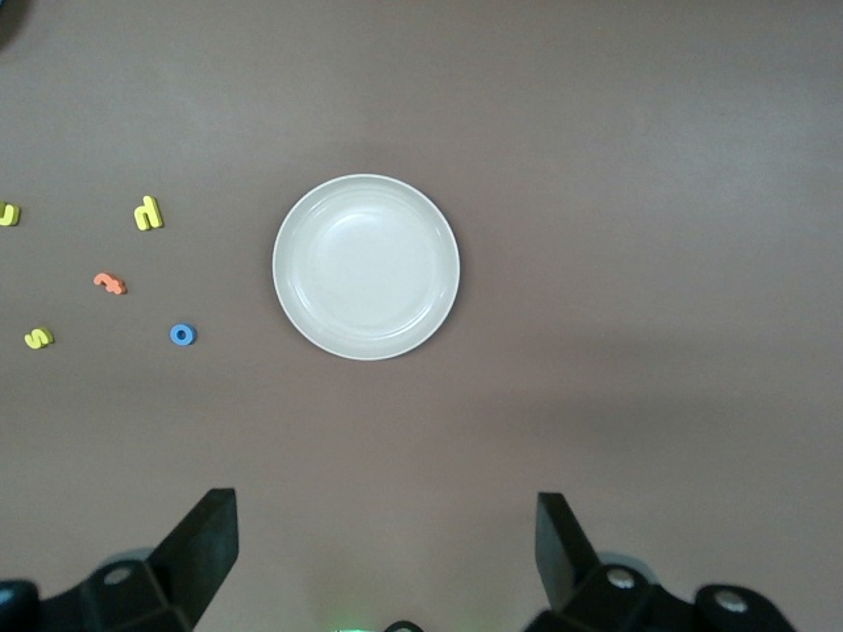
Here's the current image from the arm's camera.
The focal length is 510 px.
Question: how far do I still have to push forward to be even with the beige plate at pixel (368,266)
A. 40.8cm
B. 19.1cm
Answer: A. 40.8cm

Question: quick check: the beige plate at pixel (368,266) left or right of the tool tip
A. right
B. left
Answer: B. left

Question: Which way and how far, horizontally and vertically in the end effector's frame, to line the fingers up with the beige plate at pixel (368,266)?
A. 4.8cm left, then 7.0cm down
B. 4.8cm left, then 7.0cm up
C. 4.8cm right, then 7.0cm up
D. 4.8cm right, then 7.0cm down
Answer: B. 4.8cm left, then 7.0cm up

